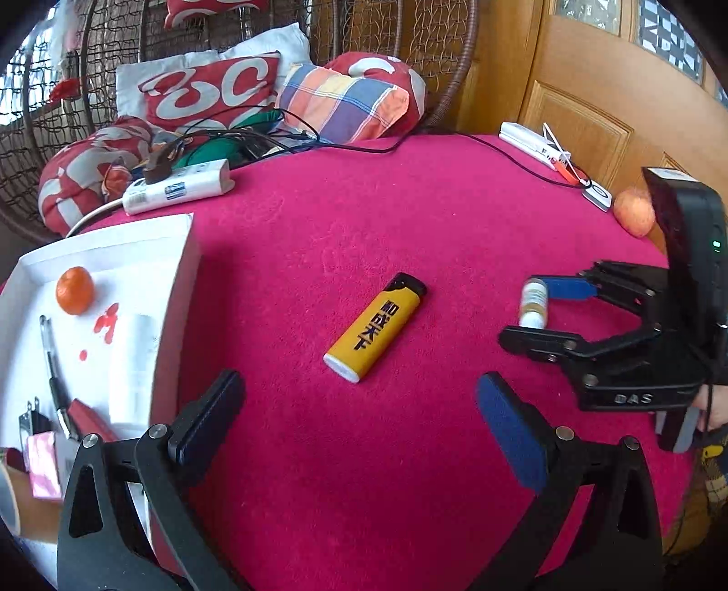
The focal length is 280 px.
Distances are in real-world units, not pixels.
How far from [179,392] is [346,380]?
0.10m

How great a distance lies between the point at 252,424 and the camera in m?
0.13

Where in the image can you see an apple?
(633, 212)

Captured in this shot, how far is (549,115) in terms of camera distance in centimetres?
40.3

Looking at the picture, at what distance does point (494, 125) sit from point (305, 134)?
1.457 ft

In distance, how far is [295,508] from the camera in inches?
4.04

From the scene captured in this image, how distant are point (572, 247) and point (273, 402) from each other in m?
0.33

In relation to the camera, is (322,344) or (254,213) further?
(254,213)

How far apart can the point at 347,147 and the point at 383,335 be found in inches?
10.04

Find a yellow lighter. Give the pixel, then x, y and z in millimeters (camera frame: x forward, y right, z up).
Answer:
(375, 334), at (155, 9, -20)

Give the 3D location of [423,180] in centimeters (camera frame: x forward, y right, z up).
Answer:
(30.0, 7.3, 13.6)

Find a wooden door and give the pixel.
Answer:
(590,91)

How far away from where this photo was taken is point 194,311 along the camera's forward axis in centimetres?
16.7

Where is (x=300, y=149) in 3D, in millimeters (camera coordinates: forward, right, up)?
(371, -89, 222)

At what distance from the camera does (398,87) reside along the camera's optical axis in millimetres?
328

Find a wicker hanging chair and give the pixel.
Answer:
(437, 54)

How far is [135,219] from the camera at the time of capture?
0.746 ft

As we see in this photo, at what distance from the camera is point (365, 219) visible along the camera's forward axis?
0.793 ft

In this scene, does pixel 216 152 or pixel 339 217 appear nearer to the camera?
pixel 339 217

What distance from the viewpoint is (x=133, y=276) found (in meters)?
0.18

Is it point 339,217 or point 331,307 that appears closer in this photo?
point 331,307
